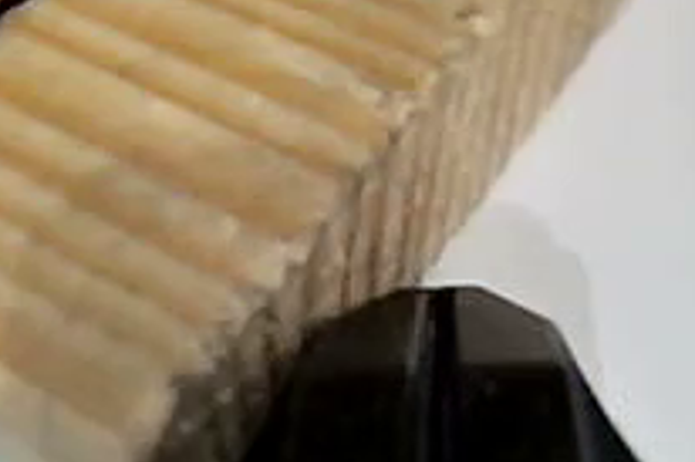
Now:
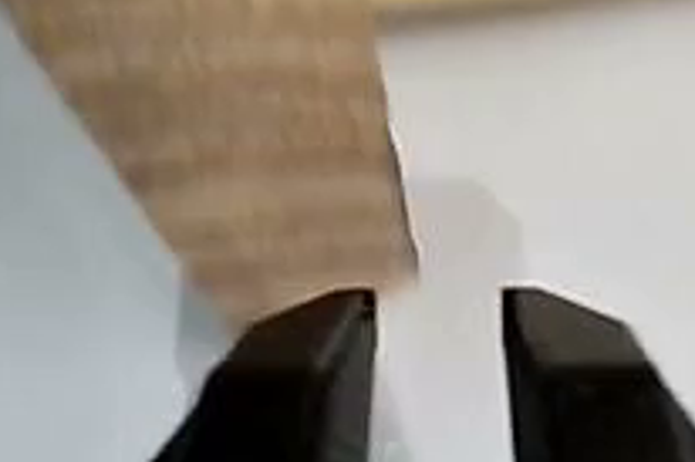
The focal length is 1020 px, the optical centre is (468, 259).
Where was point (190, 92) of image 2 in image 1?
moved
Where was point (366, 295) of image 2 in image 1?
on the gripper
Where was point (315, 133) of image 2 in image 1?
moved
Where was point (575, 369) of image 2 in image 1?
on the gripper
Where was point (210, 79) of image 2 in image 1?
moved
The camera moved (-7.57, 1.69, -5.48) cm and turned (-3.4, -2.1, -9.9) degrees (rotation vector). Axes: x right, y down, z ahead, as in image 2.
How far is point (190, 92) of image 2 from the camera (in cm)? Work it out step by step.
In image 1: it moved, so can't triangulate
Estimated depth ≈ 8.4 cm
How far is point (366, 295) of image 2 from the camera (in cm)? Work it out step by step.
In image 1: it moves with the camera, so can't triangulate
Estimated depth ≈ 10.3 cm
